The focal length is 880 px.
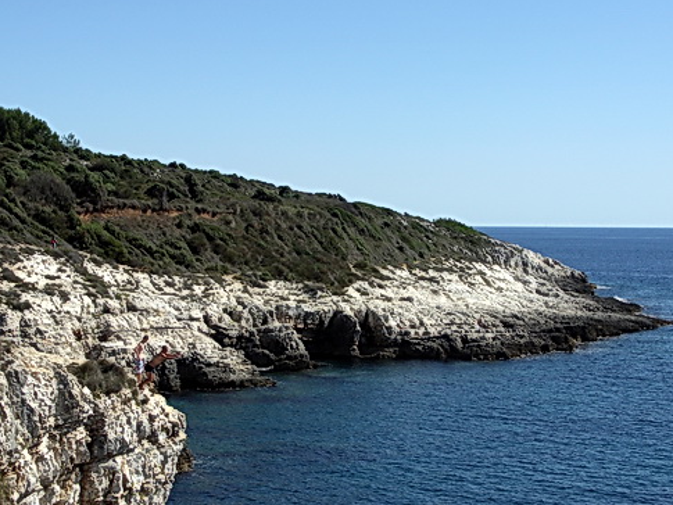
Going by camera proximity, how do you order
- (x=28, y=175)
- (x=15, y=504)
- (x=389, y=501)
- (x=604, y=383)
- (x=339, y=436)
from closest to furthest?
1. (x=15, y=504)
2. (x=389, y=501)
3. (x=339, y=436)
4. (x=604, y=383)
5. (x=28, y=175)

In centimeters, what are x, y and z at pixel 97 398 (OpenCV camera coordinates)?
(-555, 341, 2044)

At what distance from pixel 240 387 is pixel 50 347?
82.5 feet

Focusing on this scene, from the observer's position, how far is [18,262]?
44980mm

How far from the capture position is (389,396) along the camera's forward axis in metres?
49.0

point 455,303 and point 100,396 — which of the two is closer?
point 100,396

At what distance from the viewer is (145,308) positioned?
161ft

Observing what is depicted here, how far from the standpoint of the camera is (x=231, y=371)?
50.2m

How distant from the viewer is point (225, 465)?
115ft

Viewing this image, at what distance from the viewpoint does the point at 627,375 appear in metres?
55.0

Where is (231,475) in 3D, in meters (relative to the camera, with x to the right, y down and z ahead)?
(-4.05, 8.55, 33.65)

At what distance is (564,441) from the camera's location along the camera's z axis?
128ft

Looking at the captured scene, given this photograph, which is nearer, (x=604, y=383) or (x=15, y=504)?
(x=15, y=504)

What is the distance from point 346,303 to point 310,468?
2902cm

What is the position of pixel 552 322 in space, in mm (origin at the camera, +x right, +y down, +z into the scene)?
(17377, 5632, 70635)

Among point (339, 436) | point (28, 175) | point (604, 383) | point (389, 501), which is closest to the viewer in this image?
point (389, 501)

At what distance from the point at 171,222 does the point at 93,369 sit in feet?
158

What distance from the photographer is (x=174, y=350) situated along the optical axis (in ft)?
157

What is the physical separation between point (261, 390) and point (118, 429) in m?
28.8

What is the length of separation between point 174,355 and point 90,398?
33.7 feet

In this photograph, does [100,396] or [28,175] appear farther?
[28,175]

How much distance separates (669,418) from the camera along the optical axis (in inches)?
1714

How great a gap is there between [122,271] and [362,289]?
68.5 feet
